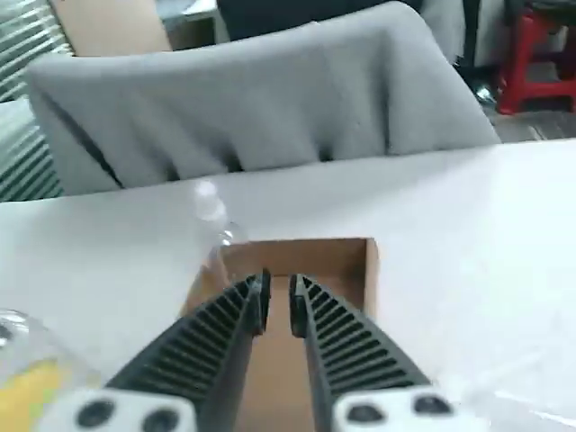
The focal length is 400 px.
**Question:** Find the distance between the grey padded backrest at (260, 98) and the spot at pixel (540, 418).
**Answer:** 39.0 cm

**Question:** Compute the norm of the vector from the spot at pixel (349, 39) to the spot at pixel (126, 264).
**Answer:** 34.3 cm

**Question:** Looking at this photo, what's the depth of the grey padded backrest at (260, 98)?
**Answer:** 46.4 cm

**Question:** Please report the distance between the lens and the spot at pixel (540, 418).
**Answer:** 26.9 cm

**Question:** Distance of the spot at pixel (421, 338) relative to the spot at pixel (42, 258)?
**Answer:** 45.6 cm

**Question:** How far apart, point to point, are the spot at pixel (258, 51) and the spot at pixel (335, 48)?
**Answer:** 7.9 cm

**Question:** quick q: the spot at pixel (421, 338) under 40 cm from the cam? Answer yes or no.
**Answer:** yes

